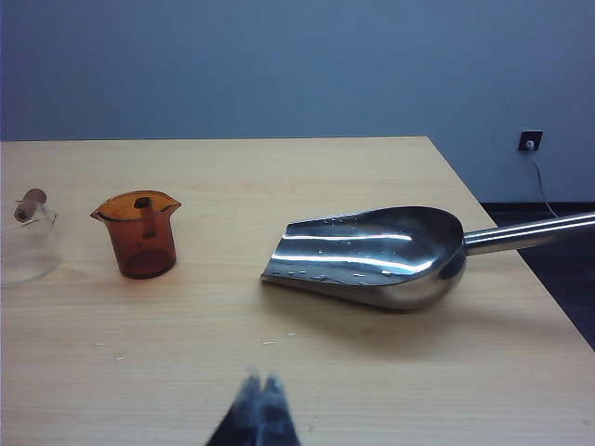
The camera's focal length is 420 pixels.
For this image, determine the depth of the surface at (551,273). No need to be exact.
163 centimetres.
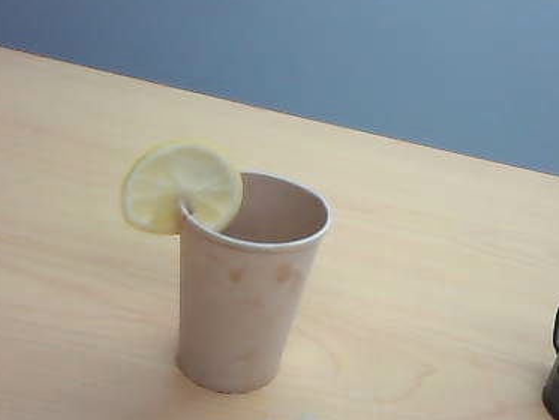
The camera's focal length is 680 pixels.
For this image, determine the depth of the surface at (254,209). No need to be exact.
36 centimetres.
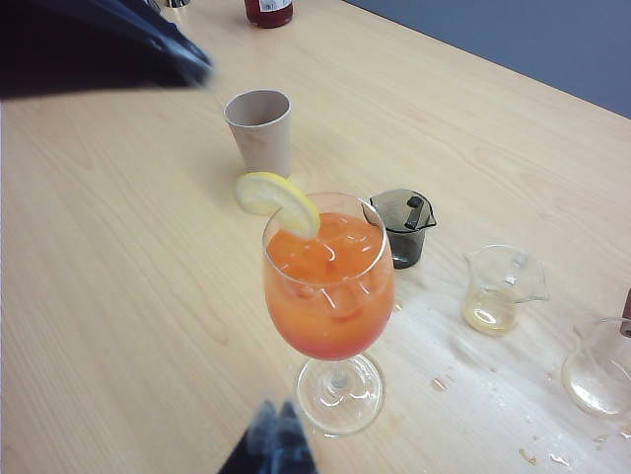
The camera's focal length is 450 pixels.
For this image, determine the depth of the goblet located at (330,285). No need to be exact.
22 centimetres.
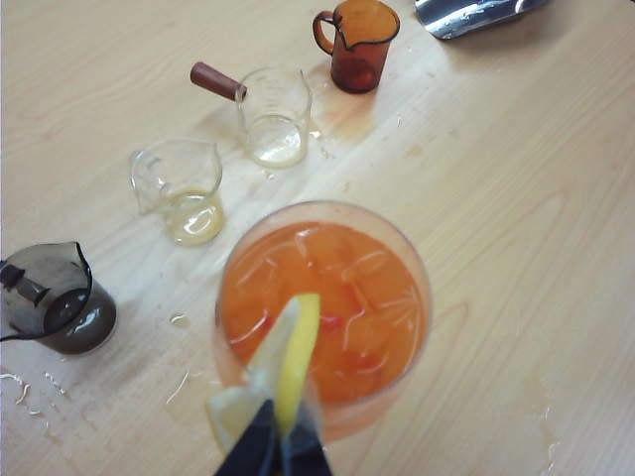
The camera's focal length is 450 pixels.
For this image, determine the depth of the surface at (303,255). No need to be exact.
15 centimetres.
